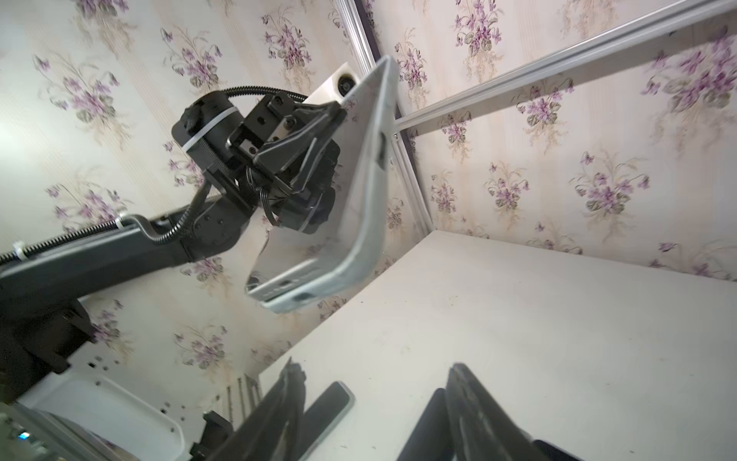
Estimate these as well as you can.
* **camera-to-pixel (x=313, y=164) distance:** 21 cm
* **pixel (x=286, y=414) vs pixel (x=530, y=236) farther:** pixel (x=530, y=236)
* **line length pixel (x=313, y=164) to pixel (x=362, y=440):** 44 cm
